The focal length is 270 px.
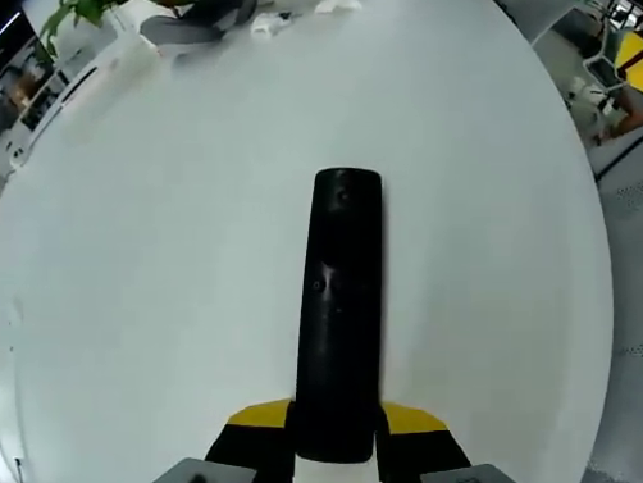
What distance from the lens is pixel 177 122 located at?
0.675 feet

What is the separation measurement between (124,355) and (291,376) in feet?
0.390

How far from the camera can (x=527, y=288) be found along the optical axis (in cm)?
12.5

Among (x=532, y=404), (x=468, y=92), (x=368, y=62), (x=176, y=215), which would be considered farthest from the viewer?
(x=368, y=62)

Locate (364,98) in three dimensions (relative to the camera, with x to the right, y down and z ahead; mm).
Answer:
(31, -113, 189)

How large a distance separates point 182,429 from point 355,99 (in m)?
0.255

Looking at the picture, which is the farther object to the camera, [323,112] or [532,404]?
[323,112]

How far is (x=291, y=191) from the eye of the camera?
16.2cm

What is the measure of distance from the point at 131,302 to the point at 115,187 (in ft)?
0.373

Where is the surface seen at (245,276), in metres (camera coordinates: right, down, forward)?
(-0.042, 0.019, 0.145)

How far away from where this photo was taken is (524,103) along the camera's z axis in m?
0.183

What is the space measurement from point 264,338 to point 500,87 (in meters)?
0.294

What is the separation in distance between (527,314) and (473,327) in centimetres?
3.9

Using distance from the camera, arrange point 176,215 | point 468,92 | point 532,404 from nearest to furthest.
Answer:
point 532,404
point 176,215
point 468,92

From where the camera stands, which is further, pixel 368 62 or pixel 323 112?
pixel 368 62

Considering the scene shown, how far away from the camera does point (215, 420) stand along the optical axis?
117mm

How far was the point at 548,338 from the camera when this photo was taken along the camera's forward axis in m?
0.112

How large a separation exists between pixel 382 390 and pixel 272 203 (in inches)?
4.76

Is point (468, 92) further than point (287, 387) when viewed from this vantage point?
Yes

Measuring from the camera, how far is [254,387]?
0.123m

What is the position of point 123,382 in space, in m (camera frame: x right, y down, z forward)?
(-0.137, 0.089, 0.128)

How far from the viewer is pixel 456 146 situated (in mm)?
165

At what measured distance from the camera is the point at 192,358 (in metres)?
0.131
